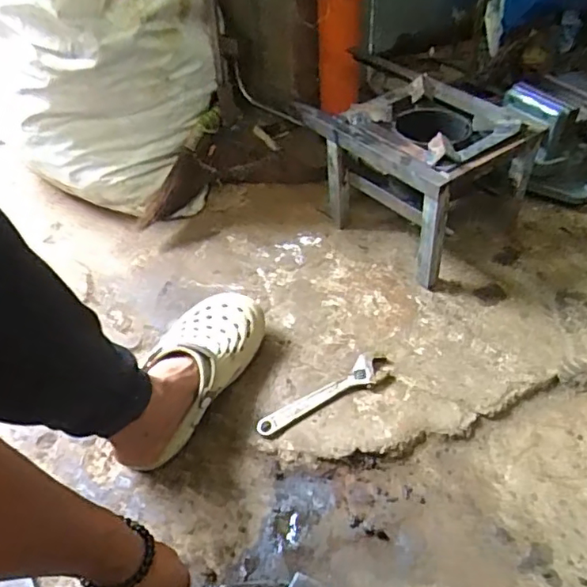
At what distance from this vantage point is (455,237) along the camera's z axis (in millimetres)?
938

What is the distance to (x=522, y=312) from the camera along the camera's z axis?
82.4cm

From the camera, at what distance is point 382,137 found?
2.733 feet

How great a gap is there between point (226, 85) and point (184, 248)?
0.341 metres

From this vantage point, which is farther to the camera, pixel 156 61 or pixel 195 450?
pixel 156 61

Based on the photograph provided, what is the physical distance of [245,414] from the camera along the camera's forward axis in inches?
29.56

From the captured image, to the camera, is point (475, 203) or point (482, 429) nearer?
point (482, 429)

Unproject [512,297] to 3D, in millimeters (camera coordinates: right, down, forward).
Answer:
(336, 7, 847)

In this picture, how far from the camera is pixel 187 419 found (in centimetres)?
71.1

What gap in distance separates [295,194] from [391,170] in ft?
1.083

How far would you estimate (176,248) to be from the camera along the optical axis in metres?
1.019

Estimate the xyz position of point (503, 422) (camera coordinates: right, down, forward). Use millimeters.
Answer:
(273, 167, 717)

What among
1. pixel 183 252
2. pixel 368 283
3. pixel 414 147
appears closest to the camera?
pixel 414 147

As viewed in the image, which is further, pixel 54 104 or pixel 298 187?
pixel 298 187

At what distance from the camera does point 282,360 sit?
31.78 inches

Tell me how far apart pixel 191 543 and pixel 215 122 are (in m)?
0.719

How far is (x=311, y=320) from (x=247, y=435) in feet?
0.678

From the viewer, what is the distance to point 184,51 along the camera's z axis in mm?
965

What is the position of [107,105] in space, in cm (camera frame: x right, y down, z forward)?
(-31.1, -31.5, 95.1)

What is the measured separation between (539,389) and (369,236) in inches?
15.03

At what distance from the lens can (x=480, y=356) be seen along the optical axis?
0.774 m

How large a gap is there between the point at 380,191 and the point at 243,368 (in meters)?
0.369

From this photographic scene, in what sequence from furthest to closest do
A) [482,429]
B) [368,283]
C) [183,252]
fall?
[183,252] > [368,283] > [482,429]
